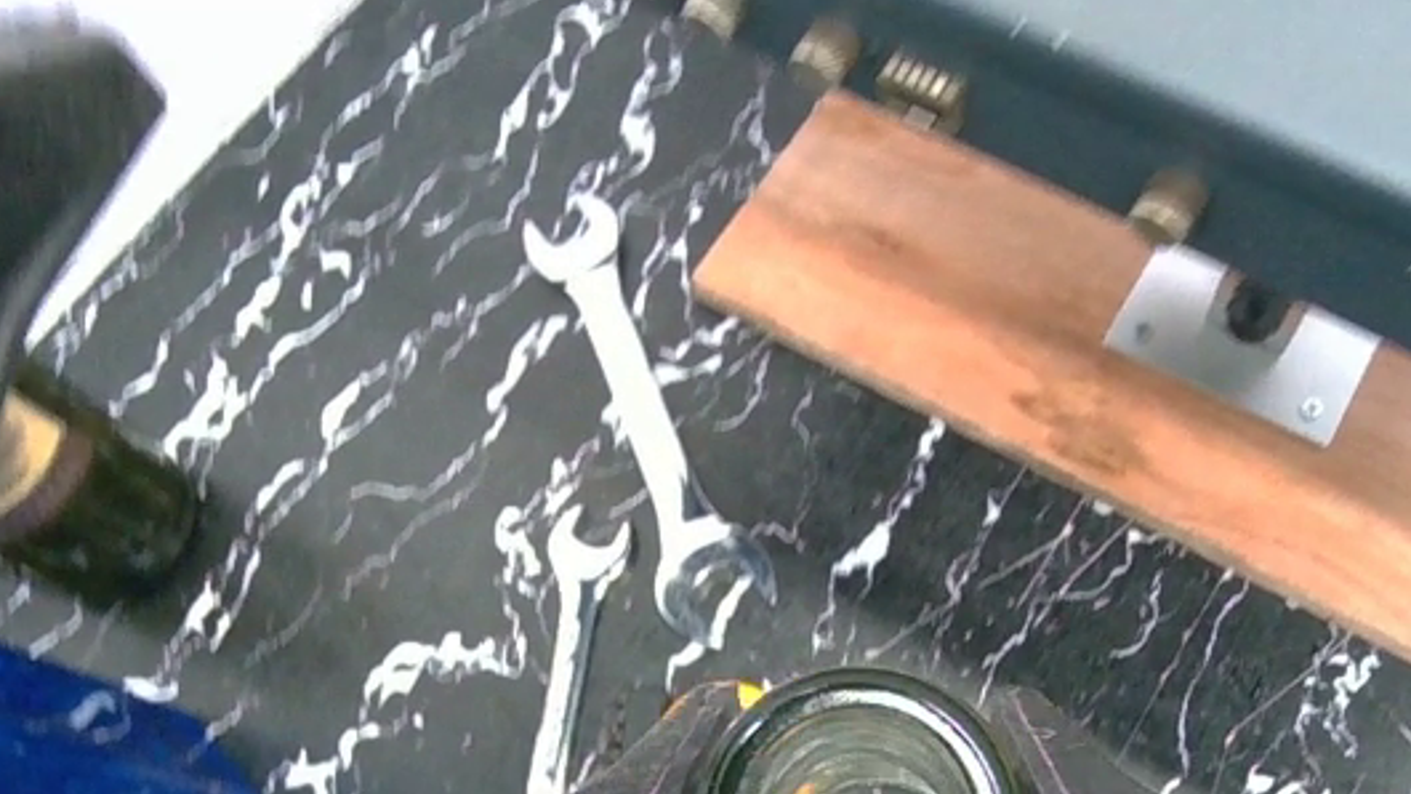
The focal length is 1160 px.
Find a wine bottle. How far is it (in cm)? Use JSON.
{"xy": [83, 507], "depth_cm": 42.3}
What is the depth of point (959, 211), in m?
0.507
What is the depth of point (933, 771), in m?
0.120
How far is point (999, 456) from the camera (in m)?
0.481
